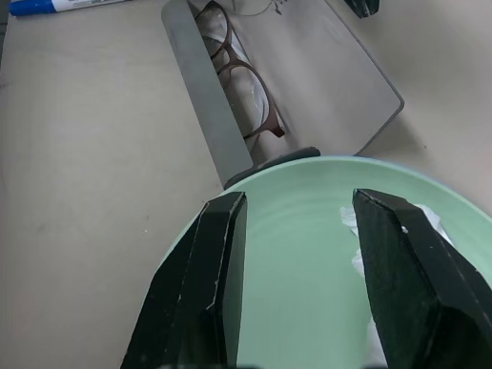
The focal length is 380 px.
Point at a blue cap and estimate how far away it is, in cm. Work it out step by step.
Position in the image: (39, 5)
Edges: (8, 7), (51, 3)
Span in the image = sqrt((51 - 8)^2 + (7 - 3)^2) = 43 px
True span: about 2.8 cm
Distance = focal length * true span / span in the image = 380 * 2.8 / 43 = 24.7 cm
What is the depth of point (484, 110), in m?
0.238
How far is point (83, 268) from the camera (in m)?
0.174
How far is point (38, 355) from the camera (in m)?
0.154
